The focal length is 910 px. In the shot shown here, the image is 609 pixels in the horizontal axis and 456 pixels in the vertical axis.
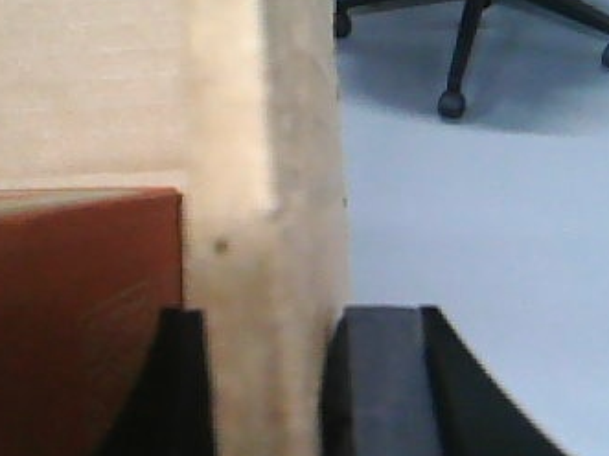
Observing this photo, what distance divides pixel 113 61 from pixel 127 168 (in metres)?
0.035

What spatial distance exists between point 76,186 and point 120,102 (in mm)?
31

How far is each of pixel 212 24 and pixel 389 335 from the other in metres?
0.041

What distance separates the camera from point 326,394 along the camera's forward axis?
0.335 feet

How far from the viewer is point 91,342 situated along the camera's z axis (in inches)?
7.53

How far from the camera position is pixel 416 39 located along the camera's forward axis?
1781 millimetres

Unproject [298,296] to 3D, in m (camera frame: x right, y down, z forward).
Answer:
(-0.001, 0.007, 0.096)

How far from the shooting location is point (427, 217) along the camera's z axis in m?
1.485

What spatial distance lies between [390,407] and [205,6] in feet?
0.149

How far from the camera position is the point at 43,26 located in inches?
10.82

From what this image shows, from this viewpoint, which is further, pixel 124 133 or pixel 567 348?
pixel 567 348

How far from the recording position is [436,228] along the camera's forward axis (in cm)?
147.1

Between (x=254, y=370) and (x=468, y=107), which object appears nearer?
(x=254, y=370)

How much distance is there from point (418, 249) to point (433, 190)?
0.120 meters

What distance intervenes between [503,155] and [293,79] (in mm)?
1485

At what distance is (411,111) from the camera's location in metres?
1.646

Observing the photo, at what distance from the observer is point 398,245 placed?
57.61 inches

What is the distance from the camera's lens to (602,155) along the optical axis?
1.529 metres

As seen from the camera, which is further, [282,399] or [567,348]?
[567,348]

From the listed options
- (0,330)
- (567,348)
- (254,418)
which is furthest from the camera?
(567,348)

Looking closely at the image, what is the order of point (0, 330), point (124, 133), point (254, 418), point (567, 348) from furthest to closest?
1. point (567, 348)
2. point (124, 133)
3. point (0, 330)
4. point (254, 418)

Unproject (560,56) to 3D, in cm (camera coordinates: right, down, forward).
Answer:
(48.1, -32.3, 168.8)

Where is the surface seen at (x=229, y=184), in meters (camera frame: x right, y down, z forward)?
(-0.007, -0.004, 0.090)
